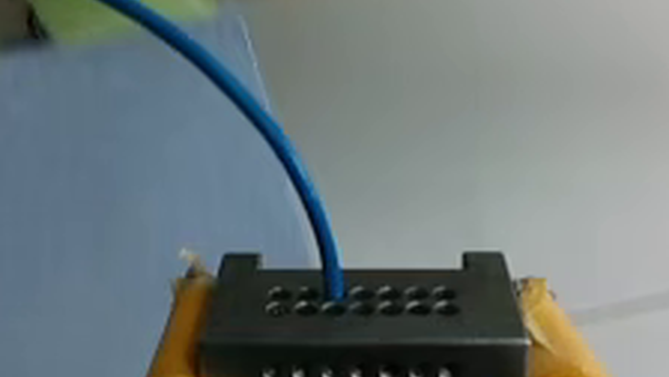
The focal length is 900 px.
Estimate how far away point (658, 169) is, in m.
0.882
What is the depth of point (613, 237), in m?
0.857
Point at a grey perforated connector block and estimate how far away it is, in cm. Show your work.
Pixel: (419, 342)
Edges: (207, 329), (524, 329)
Size in the image = 524 − 207 = 317 px
Real size ≈ 3.9 cm
Depth = focal length × real size ÷ size in the image = 900 × 3.9 ÷ 317 = 11.1 cm
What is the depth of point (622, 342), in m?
0.864
